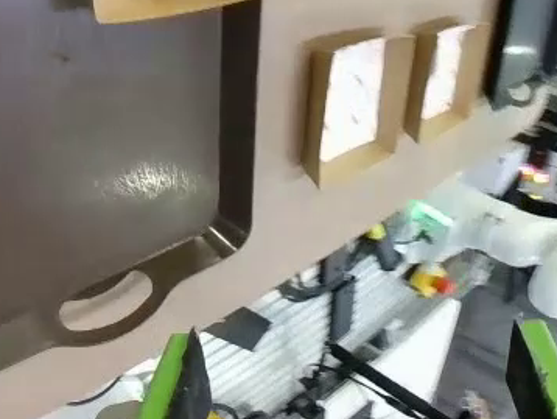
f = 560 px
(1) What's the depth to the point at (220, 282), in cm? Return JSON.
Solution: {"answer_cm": 55}
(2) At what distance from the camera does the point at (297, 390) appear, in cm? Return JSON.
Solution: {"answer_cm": 112}
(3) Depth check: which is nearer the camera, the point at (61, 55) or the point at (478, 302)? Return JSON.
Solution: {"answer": "point at (61, 55)"}
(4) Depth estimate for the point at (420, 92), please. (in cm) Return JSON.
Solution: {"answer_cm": 63}
